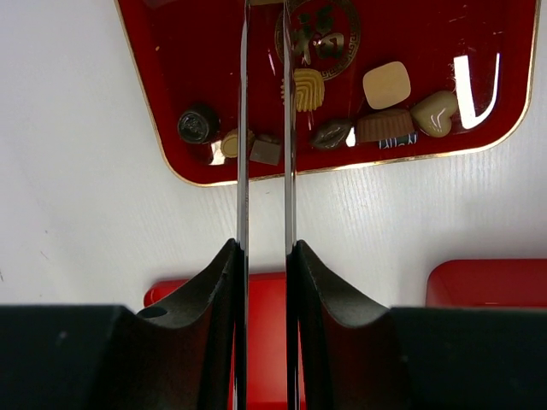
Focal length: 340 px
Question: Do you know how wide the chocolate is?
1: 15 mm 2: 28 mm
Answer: 2: 28 mm

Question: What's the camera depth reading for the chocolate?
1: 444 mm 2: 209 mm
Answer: 2: 209 mm

